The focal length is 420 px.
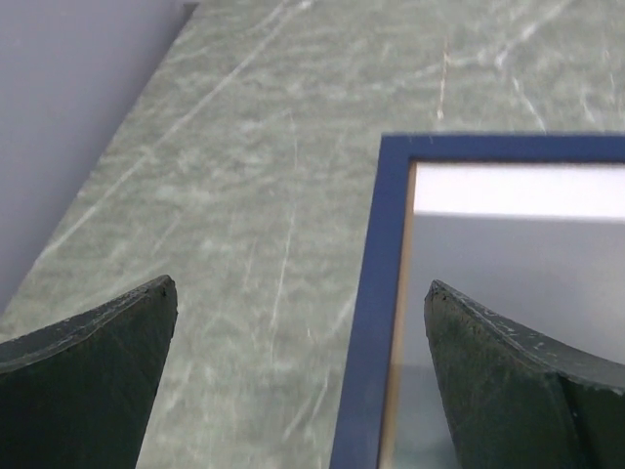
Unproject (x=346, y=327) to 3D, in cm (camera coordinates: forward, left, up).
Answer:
(23.1, -1.9, -5.1)

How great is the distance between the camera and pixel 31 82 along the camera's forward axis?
332mm

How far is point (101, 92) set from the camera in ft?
1.310

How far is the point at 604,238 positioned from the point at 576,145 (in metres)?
0.064

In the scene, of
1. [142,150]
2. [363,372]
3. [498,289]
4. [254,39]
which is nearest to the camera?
[363,372]

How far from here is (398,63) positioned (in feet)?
1.168

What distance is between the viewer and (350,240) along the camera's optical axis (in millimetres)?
263

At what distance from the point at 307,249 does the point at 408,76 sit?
179 mm

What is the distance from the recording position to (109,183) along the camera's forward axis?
1.116 ft

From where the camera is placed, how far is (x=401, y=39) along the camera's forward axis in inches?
14.76

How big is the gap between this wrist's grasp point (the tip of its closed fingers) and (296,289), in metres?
0.102

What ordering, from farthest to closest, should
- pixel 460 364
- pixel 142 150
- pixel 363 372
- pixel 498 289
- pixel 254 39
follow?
pixel 254 39, pixel 142 150, pixel 498 289, pixel 363 372, pixel 460 364

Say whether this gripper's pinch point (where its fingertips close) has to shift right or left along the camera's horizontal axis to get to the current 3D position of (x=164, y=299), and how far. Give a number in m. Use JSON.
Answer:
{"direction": "left", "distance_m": 0.043}

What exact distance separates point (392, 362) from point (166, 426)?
0.400 feet

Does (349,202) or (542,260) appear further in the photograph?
(349,202)

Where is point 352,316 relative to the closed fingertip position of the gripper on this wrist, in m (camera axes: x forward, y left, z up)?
(0.085, -0.026, -0.027)

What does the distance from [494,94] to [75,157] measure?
0.352 meters

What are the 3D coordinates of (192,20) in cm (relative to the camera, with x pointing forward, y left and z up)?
(47.5, 13.4, 24.1)

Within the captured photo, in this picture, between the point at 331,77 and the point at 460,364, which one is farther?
the point at 331,77

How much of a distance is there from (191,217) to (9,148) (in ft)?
0.499

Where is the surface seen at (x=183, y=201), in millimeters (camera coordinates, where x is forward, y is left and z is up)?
(311, 95, 24)

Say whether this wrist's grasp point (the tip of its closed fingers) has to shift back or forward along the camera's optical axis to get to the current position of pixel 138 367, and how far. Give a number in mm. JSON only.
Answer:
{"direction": "back", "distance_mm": 32}

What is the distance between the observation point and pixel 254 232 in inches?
11.09

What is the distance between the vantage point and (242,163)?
0.322 metres

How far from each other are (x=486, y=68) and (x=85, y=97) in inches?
13.66

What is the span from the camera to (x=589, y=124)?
0.278m

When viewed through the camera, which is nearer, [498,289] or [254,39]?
[498,289]
